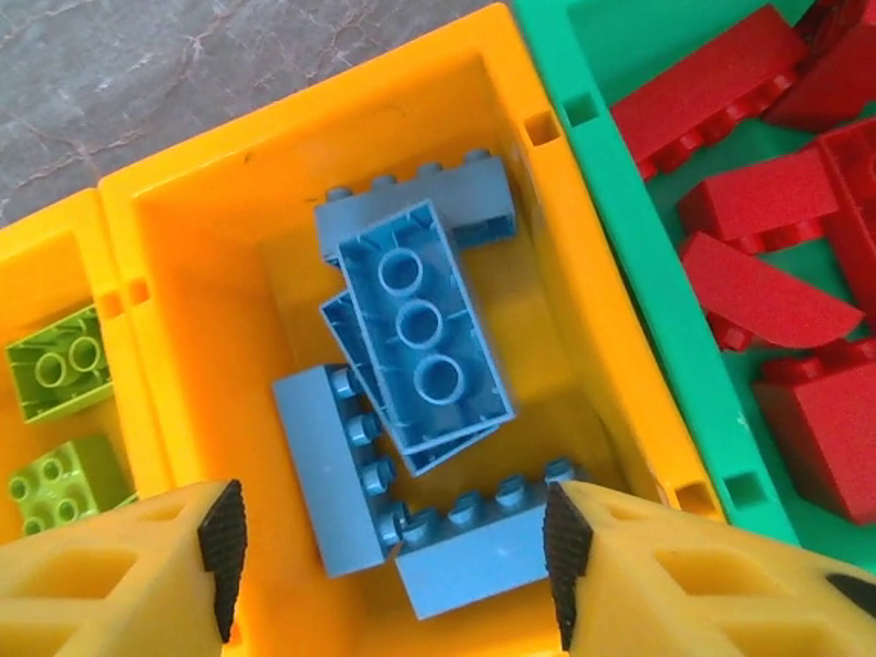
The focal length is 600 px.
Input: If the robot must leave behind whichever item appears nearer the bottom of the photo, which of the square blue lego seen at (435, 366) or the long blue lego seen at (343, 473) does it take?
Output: the square blue lego
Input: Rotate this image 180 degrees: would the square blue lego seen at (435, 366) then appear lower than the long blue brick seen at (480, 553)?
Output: yes
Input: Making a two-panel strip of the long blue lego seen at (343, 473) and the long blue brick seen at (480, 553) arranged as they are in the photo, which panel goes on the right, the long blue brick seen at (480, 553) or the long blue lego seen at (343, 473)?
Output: the long blue brick
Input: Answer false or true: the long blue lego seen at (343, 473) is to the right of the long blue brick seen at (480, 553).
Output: false
